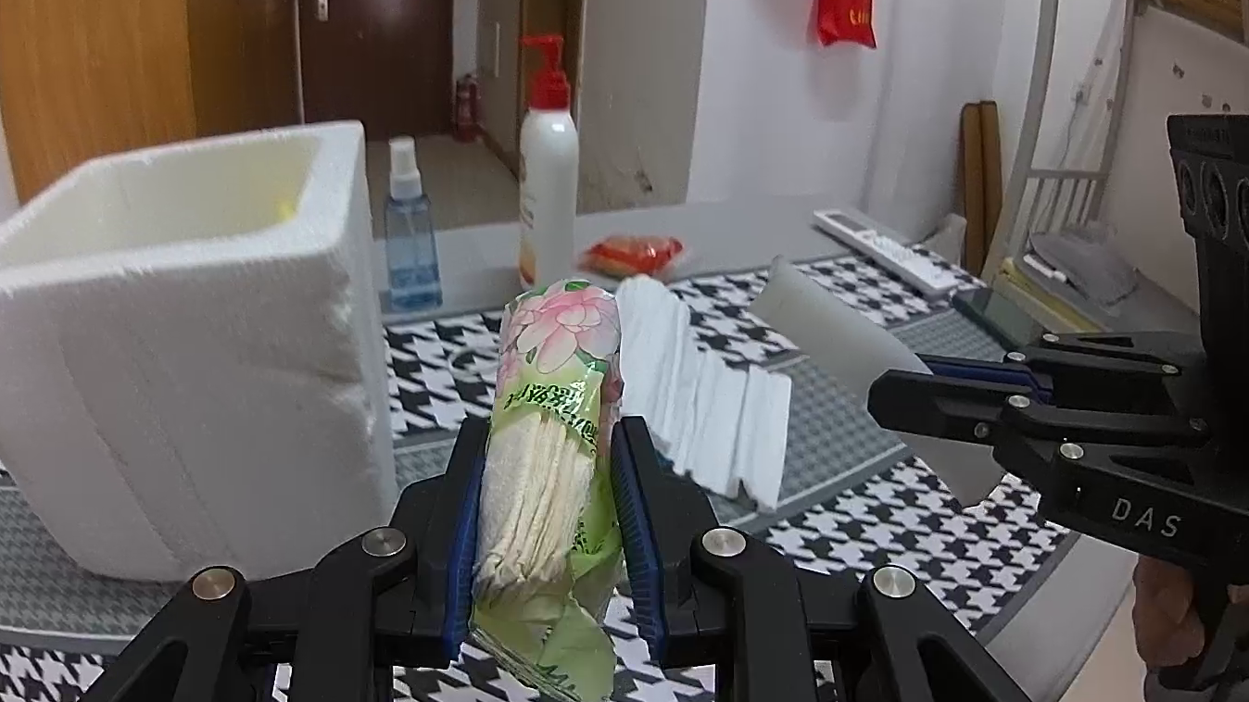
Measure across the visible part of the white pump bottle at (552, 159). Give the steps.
True size ≈ 4.2 cm
Opposite edges: (520, 159), (578, 160)
Apparent size = √((578 − 520)² + (160 − 159)²) = 58 px
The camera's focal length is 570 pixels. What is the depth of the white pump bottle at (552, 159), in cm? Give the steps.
Distance = focal length × true size ÷ apparent size = 570 × 4.2 ÷ 58 = 41.3 cm
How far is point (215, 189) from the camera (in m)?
0.272
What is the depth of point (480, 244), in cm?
53.0
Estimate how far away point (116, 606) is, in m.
0.179
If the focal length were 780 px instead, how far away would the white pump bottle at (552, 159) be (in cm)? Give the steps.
Distance = focal length × true size ÷ apparent size = 780 × 4.2 ÷ 58 = 56.5 cm
